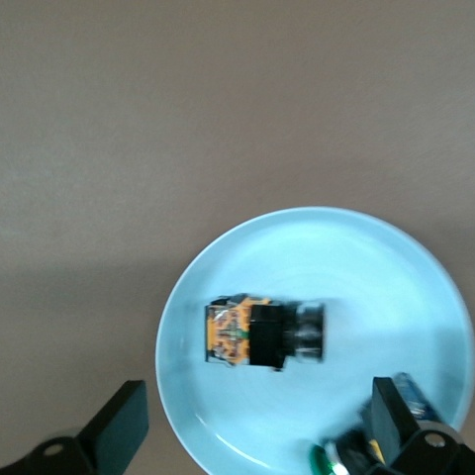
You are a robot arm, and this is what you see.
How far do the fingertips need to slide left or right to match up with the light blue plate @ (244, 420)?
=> left 1.5cm
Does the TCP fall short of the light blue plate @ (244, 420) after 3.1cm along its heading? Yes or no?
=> yes
